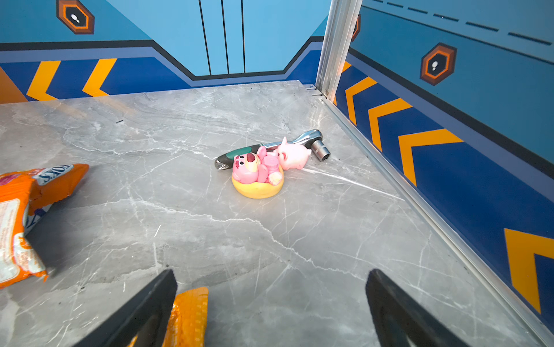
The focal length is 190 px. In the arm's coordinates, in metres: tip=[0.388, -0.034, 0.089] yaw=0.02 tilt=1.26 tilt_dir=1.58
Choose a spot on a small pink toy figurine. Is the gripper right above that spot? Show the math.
Small pink toy figurine: pixel (293, 154)
Where the gripper would land: (263, 317)
Offset right in the image ~ 0.033 m
Offset up in the image ~ 0.147 m
Image right, in the arm's axes = (cos(yaw), sin(yaw)) = (cos(0.02), sin(0.02)) = (1.000, 0.020)
Image up, in the arm's axes = (-sin(yaw), cos(yaw)) = (-0.020, 1.000)
Move = offset right * image right + offset up * image up = 0.033 * (1.000, 0.020) + 0.147 * (-0.020, 1.000) = (0.030, 0.148) m
Target = tip + move = (0.388, -0.034) + (0.030, 0.148) = (0.418, 0.114) m
Distance to move = sqrt(0.030**2 + 0.148**2) = 0.151 m
Lined up (within 0.02 m)? 0.151 >= 0.02, so no
